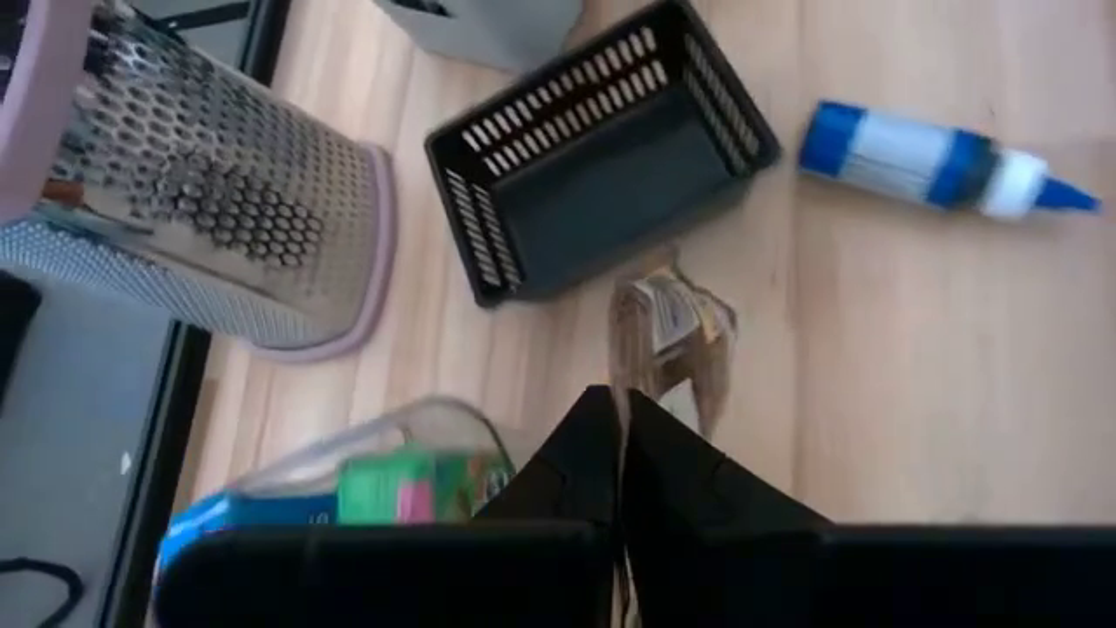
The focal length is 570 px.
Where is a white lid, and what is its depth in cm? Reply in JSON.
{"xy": [1020, 173], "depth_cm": 23.4}
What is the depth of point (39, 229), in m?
0.218
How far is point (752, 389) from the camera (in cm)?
27.7
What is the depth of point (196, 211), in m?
0.261
